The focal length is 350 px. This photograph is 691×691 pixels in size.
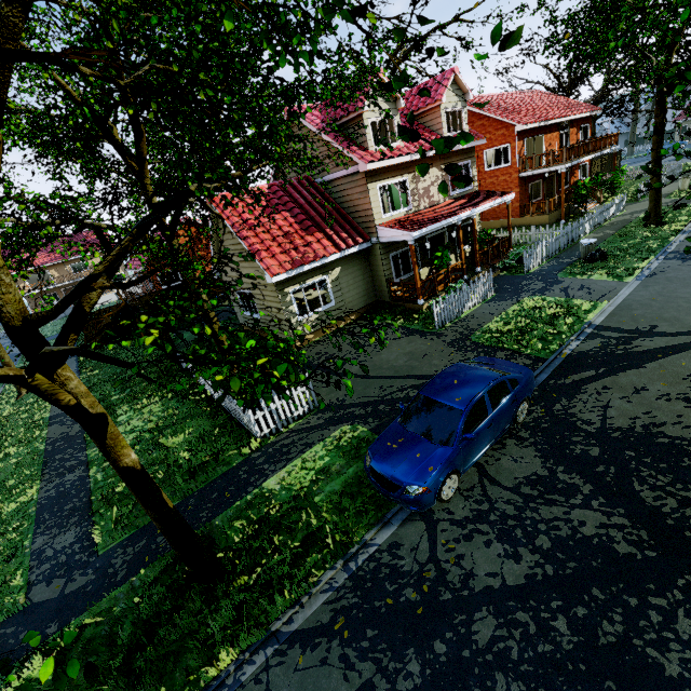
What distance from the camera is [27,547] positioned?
26.4 feet

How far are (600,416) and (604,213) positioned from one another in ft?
66.1

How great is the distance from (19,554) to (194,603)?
535cm

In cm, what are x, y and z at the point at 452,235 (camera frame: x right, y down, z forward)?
(566, -577, 1819)

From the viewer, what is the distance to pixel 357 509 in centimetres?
686

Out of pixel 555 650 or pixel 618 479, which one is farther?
pixel 618 479

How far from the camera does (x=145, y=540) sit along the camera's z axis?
24.3 feet

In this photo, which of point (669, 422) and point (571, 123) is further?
point (571, 123)

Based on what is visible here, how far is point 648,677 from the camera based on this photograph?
391cm

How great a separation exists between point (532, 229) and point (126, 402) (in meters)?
23.1

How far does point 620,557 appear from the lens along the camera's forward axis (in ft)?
16.6

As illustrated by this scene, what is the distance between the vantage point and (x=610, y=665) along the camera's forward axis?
4070mm

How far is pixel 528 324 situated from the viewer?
39.9 feet

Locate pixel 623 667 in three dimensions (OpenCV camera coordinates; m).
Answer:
(3.24, 3.76, 4.03)

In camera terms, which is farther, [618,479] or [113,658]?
[618,479]

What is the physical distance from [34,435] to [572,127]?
133 feet

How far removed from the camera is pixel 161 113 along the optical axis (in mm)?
4211

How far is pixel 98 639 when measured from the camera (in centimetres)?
574

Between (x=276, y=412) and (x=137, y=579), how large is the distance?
504 centimetres

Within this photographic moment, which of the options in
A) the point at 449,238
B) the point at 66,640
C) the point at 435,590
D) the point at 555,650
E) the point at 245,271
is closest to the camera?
the point at 66,640

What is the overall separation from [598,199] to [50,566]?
128 feet

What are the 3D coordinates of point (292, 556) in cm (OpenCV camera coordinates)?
(-97, 382, 625)

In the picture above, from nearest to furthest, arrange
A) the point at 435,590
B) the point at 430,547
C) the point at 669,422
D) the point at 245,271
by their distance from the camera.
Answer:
the point at 435,590 < the point at 430,547 < the point at 669,422 < the point at 245,271
